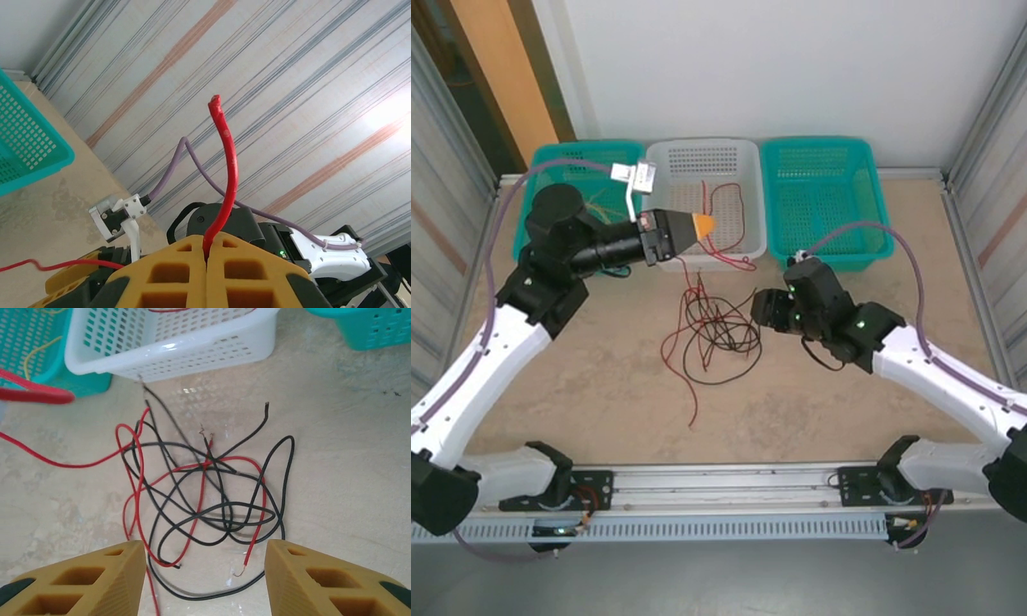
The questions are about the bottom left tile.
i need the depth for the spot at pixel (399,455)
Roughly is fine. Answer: Approximately 22 centimeters.
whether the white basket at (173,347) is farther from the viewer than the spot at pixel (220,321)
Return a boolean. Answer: False
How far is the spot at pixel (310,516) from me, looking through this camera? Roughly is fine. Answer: Depth: 24 centimeters.
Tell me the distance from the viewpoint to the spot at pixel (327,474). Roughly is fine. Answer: Close to 24 centimeters.
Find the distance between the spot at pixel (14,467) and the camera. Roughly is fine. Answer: The depth is 50 centimeters.
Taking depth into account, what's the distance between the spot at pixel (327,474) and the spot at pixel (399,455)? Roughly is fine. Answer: approx 6 centimeters
